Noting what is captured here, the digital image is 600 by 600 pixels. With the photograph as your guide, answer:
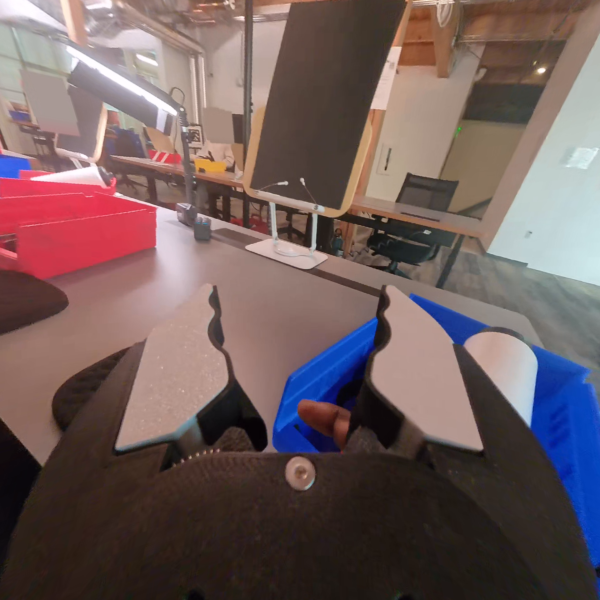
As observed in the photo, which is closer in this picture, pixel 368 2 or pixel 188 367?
pixel 188 367

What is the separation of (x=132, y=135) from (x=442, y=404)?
5.475 metres

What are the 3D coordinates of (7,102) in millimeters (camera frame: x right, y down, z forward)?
(-4731, -3197, 4078)

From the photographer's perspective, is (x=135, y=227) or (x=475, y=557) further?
(x=135, y=227)

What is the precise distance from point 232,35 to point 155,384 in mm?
6681

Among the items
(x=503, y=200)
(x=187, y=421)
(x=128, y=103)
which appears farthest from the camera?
(x=503, y=200)

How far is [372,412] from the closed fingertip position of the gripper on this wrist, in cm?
8.6

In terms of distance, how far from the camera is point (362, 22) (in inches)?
21.98

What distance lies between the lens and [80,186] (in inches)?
32.51

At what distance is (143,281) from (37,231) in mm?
171

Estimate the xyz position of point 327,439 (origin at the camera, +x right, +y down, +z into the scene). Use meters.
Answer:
(0.030, 0.152, 0.275)

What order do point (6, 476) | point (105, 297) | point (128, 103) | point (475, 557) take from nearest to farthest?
point (475, 557), point (6, 476), point (105, 297), point (128, 103)

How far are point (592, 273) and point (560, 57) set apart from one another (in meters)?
3.262

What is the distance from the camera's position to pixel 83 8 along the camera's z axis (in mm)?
3808

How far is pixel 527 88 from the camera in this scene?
4.618 metres

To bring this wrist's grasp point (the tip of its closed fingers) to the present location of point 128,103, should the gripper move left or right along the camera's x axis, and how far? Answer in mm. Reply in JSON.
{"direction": "left", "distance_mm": 546}

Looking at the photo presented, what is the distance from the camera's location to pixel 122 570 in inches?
1.52

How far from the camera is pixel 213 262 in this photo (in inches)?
25.33

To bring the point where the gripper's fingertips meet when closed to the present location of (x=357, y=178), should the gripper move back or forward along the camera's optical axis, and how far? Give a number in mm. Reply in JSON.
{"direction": "forward", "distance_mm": 454}

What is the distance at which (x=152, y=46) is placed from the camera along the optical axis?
4.679 metres

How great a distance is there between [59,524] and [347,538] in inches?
2.05

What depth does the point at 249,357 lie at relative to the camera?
14.62 inches

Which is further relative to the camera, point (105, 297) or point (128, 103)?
point (128, 103)

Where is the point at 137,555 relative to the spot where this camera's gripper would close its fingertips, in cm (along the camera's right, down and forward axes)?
(-2.5, 4.9, -10.5)

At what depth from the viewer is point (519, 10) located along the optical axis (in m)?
3.892

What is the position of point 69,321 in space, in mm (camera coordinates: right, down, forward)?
(-349, 33, 382)

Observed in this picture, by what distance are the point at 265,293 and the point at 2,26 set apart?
7460 mm
